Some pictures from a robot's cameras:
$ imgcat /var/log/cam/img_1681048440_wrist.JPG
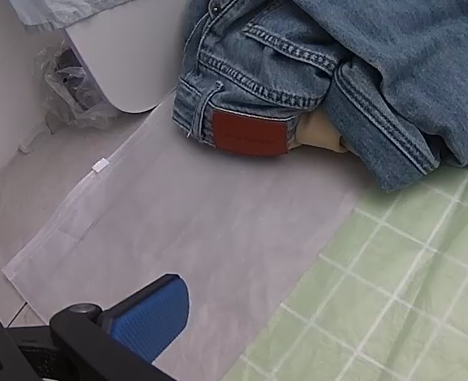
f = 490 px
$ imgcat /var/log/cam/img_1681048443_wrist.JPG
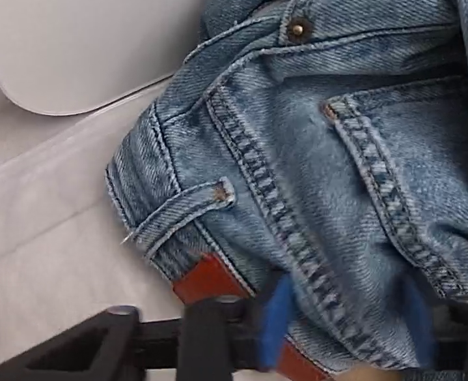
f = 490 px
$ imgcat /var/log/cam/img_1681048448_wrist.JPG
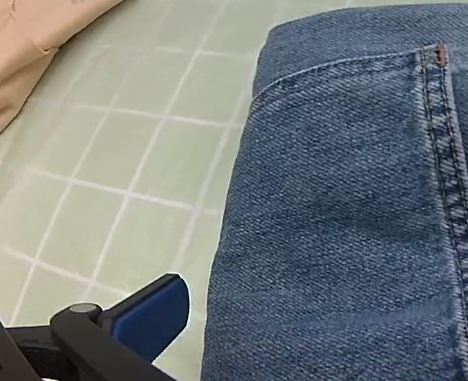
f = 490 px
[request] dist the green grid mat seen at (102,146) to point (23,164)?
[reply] 5.2 cm
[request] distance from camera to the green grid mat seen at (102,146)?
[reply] 24.4 cm
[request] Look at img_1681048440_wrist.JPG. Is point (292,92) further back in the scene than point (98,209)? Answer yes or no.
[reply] no
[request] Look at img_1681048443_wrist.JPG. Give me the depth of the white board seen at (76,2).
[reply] 18.1 cm
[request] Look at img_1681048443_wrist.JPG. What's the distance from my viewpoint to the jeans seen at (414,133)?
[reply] 15.3 cm
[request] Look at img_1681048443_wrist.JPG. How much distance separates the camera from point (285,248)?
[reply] 15.9 cm
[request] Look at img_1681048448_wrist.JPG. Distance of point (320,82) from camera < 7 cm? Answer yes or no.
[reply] no
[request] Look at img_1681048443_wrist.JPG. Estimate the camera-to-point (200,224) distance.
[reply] 17.5 cm
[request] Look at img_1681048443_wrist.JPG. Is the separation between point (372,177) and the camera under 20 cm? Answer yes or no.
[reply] yes
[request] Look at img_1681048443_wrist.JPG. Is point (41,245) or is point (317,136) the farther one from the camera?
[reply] point (41,245)
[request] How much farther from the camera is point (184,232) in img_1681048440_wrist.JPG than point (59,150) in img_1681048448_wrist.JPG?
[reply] 12.7 cm
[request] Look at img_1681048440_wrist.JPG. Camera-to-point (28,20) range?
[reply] 35.8 cm
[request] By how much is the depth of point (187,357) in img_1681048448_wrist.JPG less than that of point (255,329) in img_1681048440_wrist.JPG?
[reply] 13.6 cm
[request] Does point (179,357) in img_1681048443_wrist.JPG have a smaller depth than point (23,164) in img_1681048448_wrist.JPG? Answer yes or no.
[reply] yes
